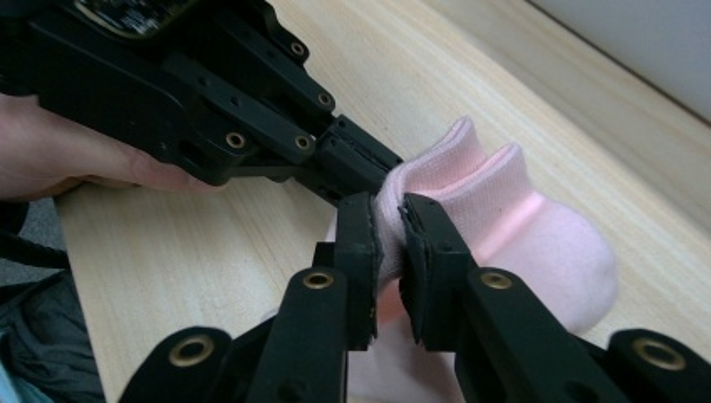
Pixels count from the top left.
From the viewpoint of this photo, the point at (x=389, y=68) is 19.1cm away.
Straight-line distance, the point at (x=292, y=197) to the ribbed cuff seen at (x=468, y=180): 9.0cm.
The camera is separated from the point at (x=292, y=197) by 16.5cm.
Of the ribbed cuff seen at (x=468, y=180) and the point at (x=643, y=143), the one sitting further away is the point at (x=643, y=143).
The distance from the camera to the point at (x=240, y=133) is 10.4cm.
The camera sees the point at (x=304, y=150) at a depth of 11.3cm.
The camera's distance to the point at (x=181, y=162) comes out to 10.5cm.
